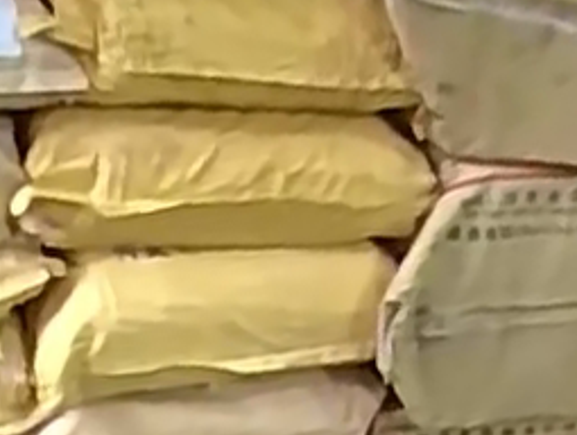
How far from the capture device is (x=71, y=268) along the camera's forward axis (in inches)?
54.17

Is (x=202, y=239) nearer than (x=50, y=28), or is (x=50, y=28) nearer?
(x=50, y=28)

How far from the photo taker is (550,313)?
1.499 metres

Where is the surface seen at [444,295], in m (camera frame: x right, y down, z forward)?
(0.167, 0.083, 1.455)

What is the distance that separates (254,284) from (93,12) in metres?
0.333

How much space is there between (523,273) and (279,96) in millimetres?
334

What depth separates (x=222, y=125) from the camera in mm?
1416

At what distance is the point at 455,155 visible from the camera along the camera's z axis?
4.705 ft

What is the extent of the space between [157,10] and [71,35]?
0.094m

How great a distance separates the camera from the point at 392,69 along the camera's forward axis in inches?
54.72

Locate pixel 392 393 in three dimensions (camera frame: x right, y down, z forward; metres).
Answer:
(0.116, 0.196, 1.521)

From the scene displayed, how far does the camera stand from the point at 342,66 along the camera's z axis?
4.538 feet

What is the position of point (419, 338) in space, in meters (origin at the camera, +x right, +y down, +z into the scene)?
(0.142, 0.131, 1.470)

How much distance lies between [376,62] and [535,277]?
0.306 metres

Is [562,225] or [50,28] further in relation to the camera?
[562,225]

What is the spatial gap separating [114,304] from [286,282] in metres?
0.190

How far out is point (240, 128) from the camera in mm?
1422

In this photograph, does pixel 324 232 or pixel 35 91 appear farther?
pixel 324 232

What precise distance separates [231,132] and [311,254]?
0.162 m

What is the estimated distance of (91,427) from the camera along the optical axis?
140.6 cm

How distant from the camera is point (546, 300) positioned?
1.494m
